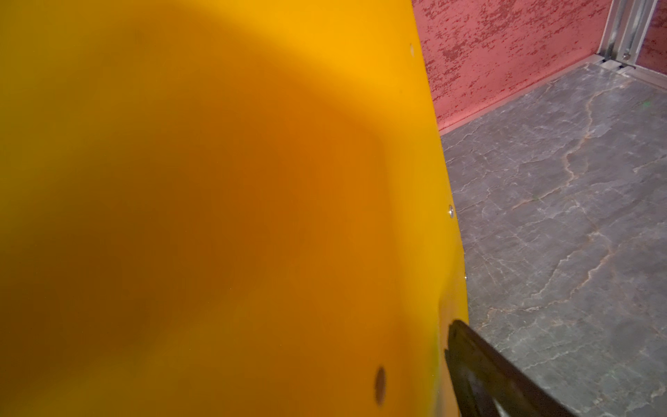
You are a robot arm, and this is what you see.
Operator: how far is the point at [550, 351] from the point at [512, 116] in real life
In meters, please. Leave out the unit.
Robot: 0.330
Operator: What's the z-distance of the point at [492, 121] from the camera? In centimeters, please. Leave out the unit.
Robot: 40.8
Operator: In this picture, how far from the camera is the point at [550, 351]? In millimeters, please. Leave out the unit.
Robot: 225
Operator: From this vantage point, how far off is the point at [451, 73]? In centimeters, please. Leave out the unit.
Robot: 40.5
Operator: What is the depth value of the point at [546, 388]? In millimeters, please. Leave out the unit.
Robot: 213
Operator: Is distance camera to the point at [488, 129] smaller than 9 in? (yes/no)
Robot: no
